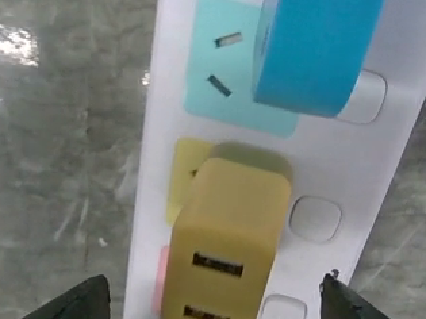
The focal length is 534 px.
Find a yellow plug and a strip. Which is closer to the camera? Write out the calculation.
Yellow plug: at (221, 254), depth ≈ 12.8 cm
Strip: at (391, 146), depth ≈ 15.3 cm
Depths: 12.8 < 15.3
Closer: yellow plug
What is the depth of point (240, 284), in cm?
13.3
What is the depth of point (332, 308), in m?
0.133
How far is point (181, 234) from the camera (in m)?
0.128
